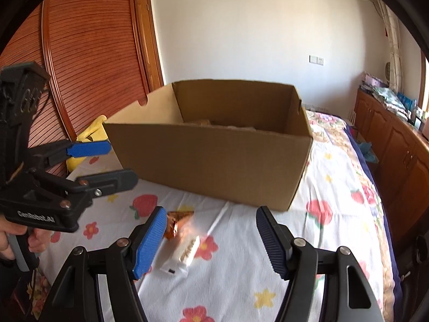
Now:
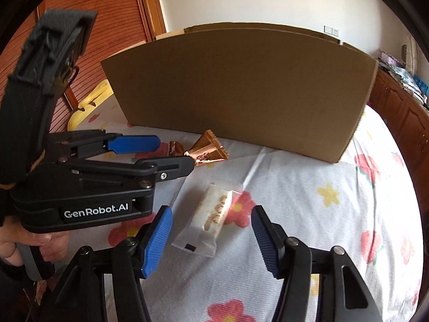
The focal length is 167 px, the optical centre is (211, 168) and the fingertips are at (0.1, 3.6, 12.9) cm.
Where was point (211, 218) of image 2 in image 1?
[184, 253]
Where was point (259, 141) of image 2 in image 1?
[225, 196]
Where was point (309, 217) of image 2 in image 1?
[256, 254]
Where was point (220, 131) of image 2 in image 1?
[196, 187]
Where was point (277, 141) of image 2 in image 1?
[239, 196]
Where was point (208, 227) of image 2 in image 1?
[182, 259]
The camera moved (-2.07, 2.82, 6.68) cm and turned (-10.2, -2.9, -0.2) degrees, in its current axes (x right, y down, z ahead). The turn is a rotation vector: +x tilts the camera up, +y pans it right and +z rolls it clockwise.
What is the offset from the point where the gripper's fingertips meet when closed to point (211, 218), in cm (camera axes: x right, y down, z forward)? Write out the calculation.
Same point in image 1: (184, 253)
Lens distortion: too large to triangulate
Depth by eye ≈ 11.8 cm
Right of the camera = (x − centre x) × depth / focal length = (211 − 211) × 11.8 / 167 = 0.0 cm
Down from the camera = (y − centre y) × depth / focal length = (218 − 168) × 11.8 / 167 = 3.5 cm
From the fingertips = (right, down, depth) − fingertips = (0.0, 3.5, 11.8) − (0.1, 3.6, 12.9) = (-0.1, -0.1, -1.1) cm
Between the fingers? yes
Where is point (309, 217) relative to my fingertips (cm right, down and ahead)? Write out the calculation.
Same point in image 1: (256, 254)
Lens distortion: too large to triangulate
Depth by eye ≈ 11.7 cm
Right of the camera ≈ 8.3 cm
Down from the camera ≈ 4.1 cm
From the fingertips = (right, down, depth) − fingertips = (8.3, 4.1, 11.7) − (0.1, 3.6, 12.9) = (8.2, 0.5, -1.2) cm
Between the fingers? no
